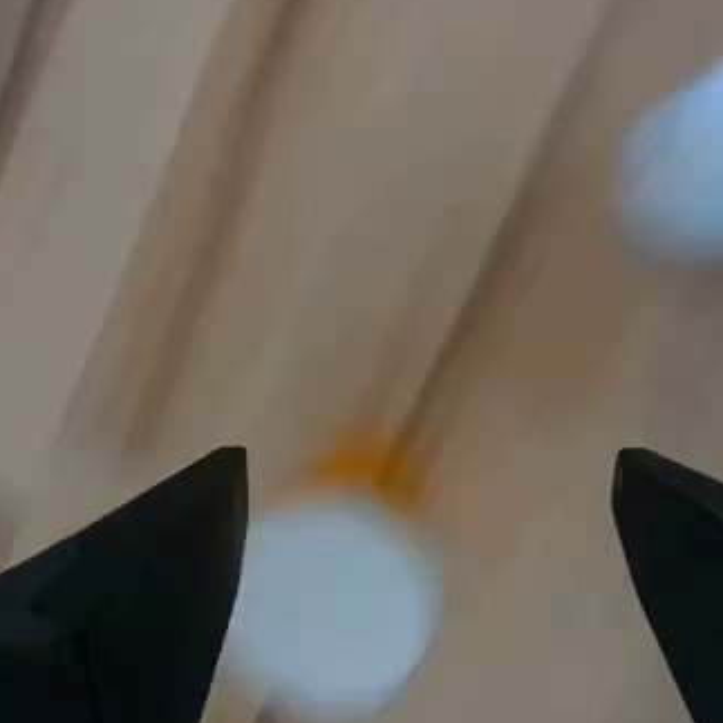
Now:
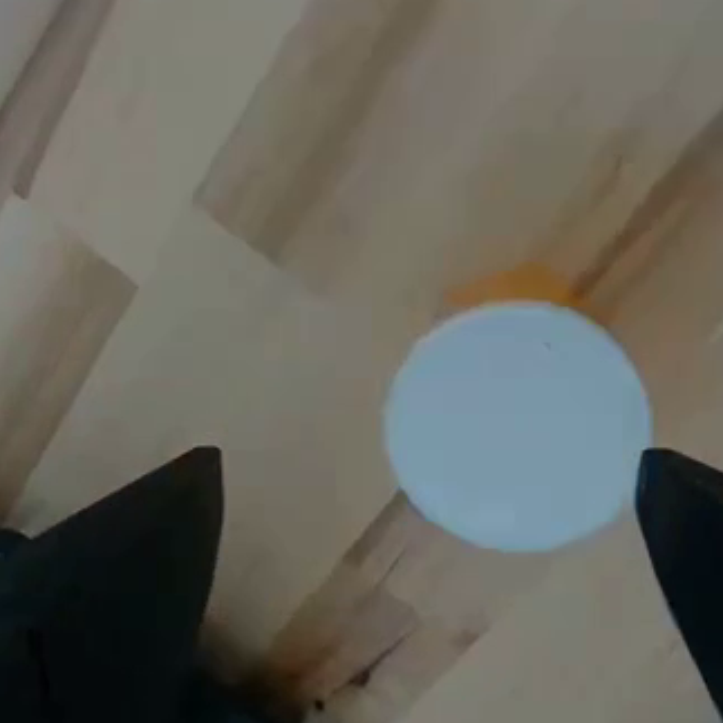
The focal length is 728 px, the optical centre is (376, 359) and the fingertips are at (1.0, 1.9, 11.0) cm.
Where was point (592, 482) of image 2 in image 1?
[383, 650]
